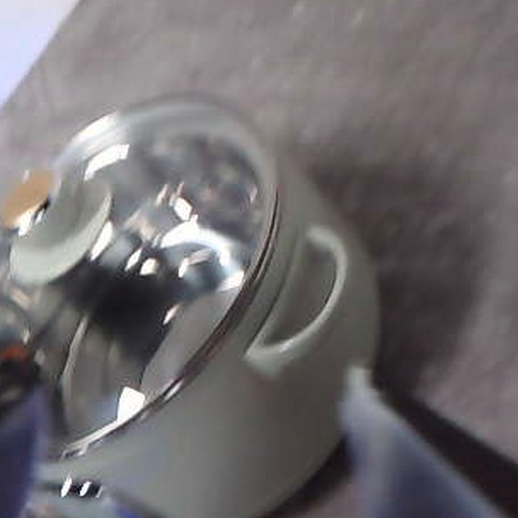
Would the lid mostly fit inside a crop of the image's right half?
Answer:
no
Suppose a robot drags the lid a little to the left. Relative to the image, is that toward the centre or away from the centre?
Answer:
away from the centre
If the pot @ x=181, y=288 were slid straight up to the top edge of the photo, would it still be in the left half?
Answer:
yes
